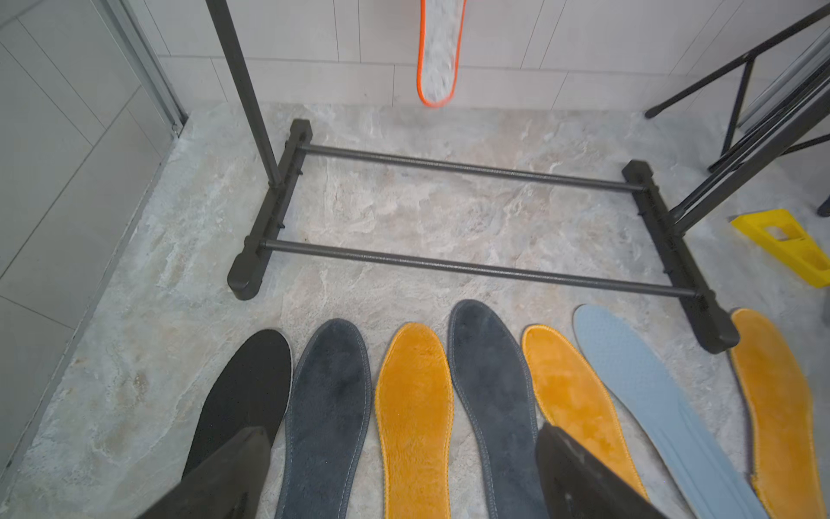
1. What are the coordinates, in mm, of the orange-yellow insole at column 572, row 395 in a camera-centered frame with axes x right, y down, z forward?
[178, 122, 305]
